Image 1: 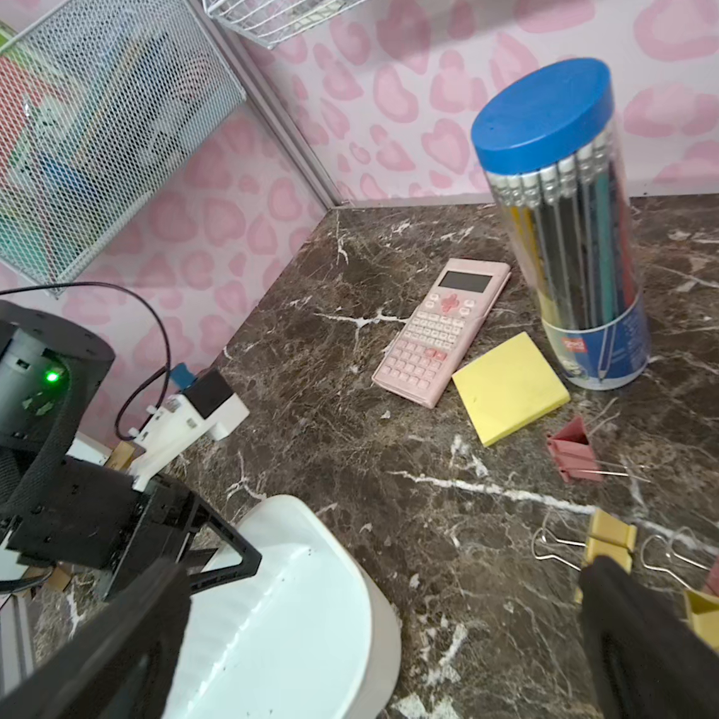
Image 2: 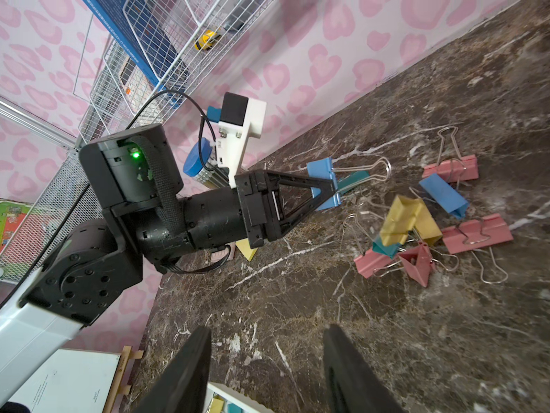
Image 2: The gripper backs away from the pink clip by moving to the left.
